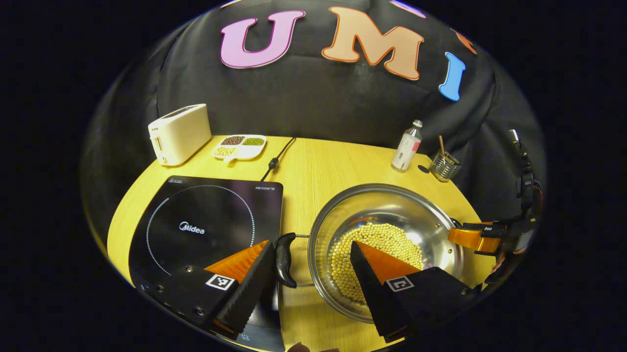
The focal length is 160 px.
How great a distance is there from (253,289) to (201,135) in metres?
0.534

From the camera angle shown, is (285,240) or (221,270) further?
(285,240)

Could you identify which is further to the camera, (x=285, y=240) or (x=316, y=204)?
(x=316, y=204)

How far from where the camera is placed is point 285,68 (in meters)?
0.361

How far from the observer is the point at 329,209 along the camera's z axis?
0.204 meters

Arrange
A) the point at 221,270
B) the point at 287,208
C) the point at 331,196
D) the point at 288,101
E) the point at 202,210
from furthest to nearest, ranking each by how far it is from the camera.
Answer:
the point at 288,101
the point at 331,196
the point at 287,208
the point at 202,210
the point at 221,270

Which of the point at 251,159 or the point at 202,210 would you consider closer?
the point at 202,210

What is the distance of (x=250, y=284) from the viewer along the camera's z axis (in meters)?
0.072

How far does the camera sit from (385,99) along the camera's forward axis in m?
0.438

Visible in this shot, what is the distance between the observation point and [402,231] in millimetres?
236

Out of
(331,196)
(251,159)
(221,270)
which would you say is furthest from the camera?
(251,159)

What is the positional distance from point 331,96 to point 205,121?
1.447 ft

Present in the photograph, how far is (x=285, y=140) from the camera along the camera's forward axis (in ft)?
1.738

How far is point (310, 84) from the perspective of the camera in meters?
0.410

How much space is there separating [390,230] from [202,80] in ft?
2.459

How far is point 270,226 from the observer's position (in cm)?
20.2

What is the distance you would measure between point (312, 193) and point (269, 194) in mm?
110

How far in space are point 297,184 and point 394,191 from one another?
20.7cm

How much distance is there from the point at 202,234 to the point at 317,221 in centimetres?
16.3

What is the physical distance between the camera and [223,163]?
1.243 ft

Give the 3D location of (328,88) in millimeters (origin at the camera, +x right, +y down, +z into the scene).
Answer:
(46, -326, 420)

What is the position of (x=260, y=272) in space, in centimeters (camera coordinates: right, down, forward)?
(-4.1, 8.1, 9.5)

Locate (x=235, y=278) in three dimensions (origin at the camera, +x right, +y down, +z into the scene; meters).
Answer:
(-0.051, 0.074, 0.073)
